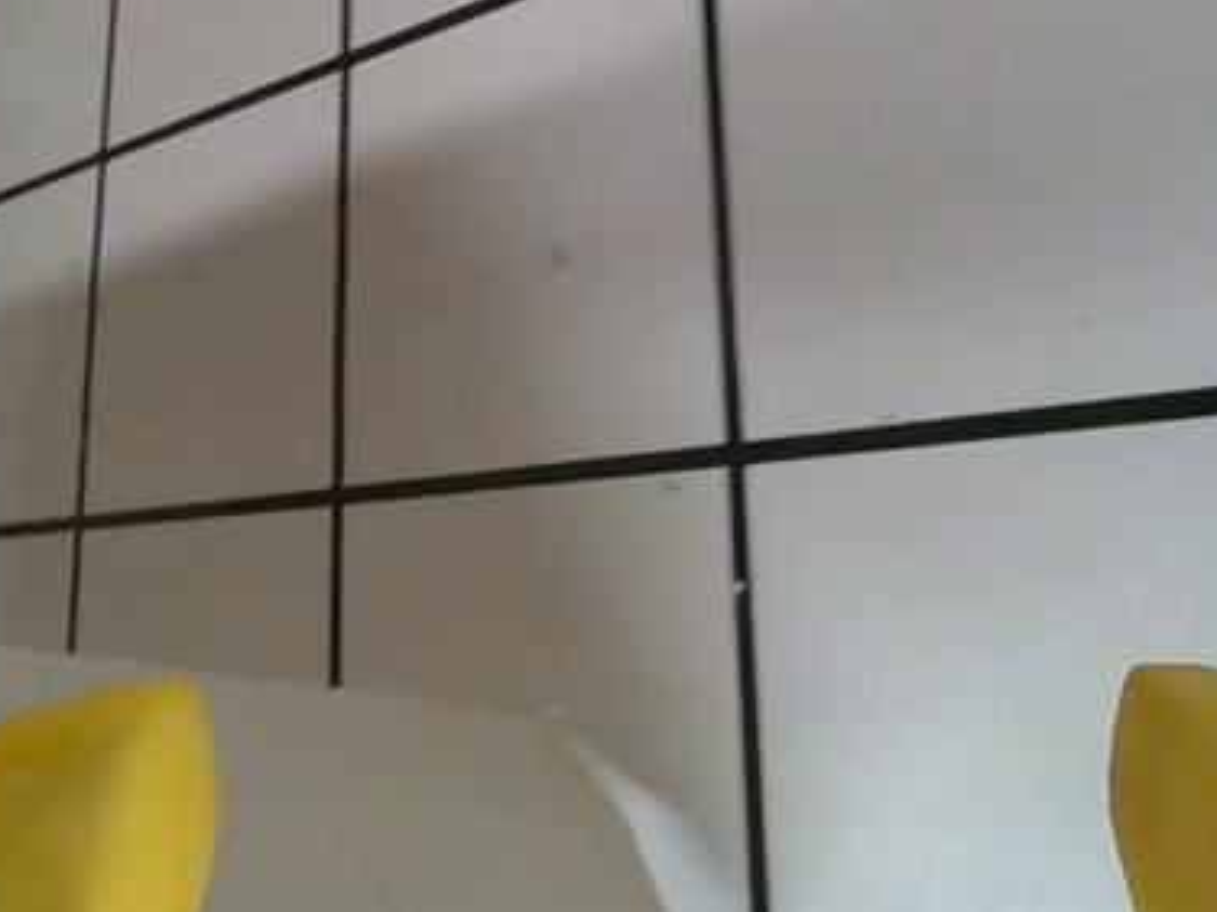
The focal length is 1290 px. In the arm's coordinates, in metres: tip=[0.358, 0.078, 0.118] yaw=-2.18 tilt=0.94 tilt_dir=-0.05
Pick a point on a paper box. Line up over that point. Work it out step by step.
Paper box: pixel (423, 871)
Where the gripper would land: (1109, 696)
Offset right in the image: about -0.081 m
Offset up in the image: about -0.022 m
Image right, in the arm's axes = (cos(yaw), sin(yaw)) = (cos(-2.18), sin(-2.18)) = (-0.572, -0.820)
Image up, in the arm's axes = (-sin(yaw), cos(yaw)) = (0.820, -0.572)
Move = offset right * image right + offset up * image up = -0.081 * (-0.572, -0.820) + (-0.022) * (0.820, -0.572) = (0.028, 0.079) m
Target = tip + move = (0.358, 0.078) + (0.028, 0.079) = (0.386, 0.157) m
Length of the move = sqrt(0.028^2 + 0.079^2) = 0.084 m
Lined up to begin with (within 0.02 m)? 0.084 >= 0.02, so no
